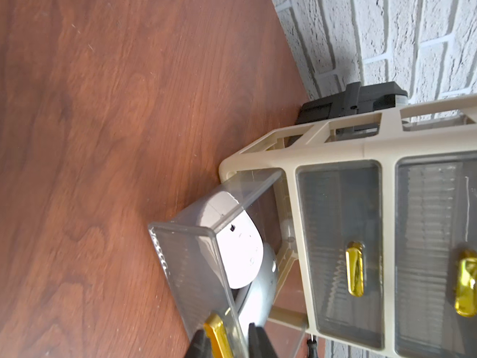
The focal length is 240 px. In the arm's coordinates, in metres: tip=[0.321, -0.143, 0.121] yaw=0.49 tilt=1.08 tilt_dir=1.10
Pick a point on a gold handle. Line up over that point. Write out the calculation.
Gold handle: pixel (471, 265)
Where the gripper would land: (90, 289)
Offset right in the picture ≈ 0.159 m
Offset up in the picture ≈ 0.008 m
Picture right, in the arm's axes = (cos(yaw), sin(yaw)) = (cos(0.49), sin(0.49)) = (0.882, 0.471)
Picture up, in the arm's axes = (-sin(yaw), cos(yaw)) = (-0.471, 0.882)
Move = offset right × picture right + offset up × picture up = 0.159 × (0.882, 0.471) + 0.008 × (-0.471, 0.882) = (0.136, 0.082) m
Goal = tip + move = (0.321, -0.143) + (0.136, 0.082) = (0.457, -0.061) m
Length of the move = √(0.136² + 0.082²) = 0.159 m
Lined up to begin with (within 0.02 m)? 0.159 ≥ 0.02, so no
